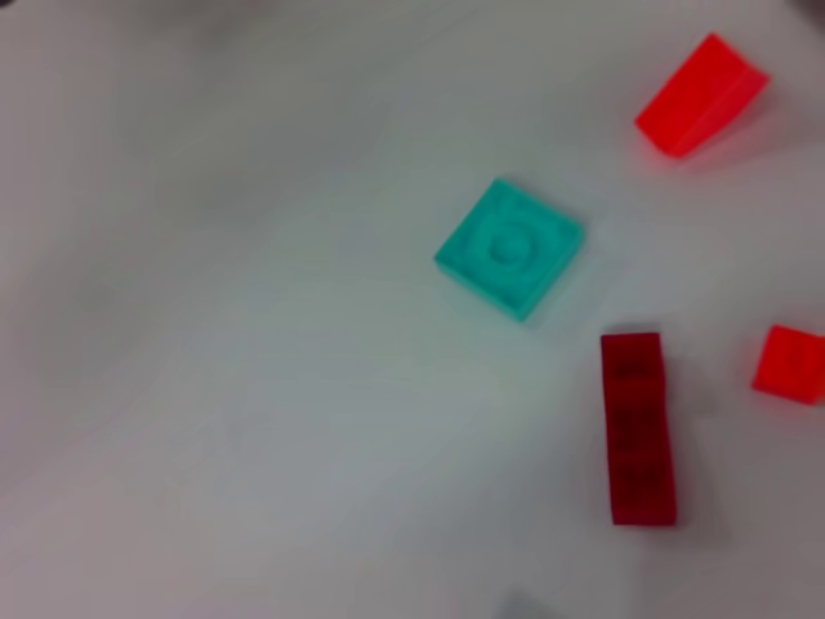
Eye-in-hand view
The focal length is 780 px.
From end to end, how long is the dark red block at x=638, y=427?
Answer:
0.050 meters
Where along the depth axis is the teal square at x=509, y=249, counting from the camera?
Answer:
0.232 meters
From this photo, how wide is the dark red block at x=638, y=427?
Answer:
0.016 meters
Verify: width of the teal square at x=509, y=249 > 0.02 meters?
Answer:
yes
